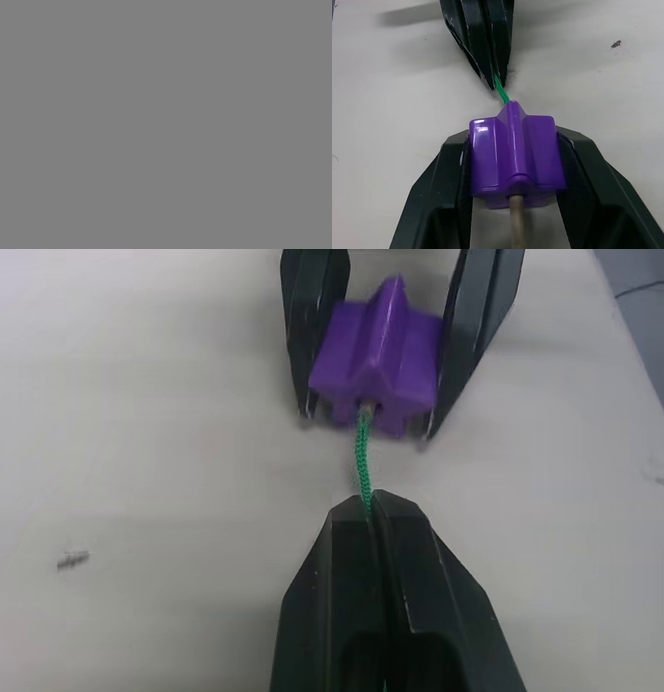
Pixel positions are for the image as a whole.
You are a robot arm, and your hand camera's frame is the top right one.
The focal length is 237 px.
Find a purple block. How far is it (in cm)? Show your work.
Position in the image: (515, 153)
Edges: (514, 101), (518, 194)
Size in the image = √((518 - 514)² + (194 - 101)²) = 93 px
True size ≈ 3.1 cm
Distance = focal length · true size / size in the image = 237 · 3.1 / 93 = 7.9 cm
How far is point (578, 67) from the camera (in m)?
0.12
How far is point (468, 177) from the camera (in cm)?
7.4
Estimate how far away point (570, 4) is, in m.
0.14
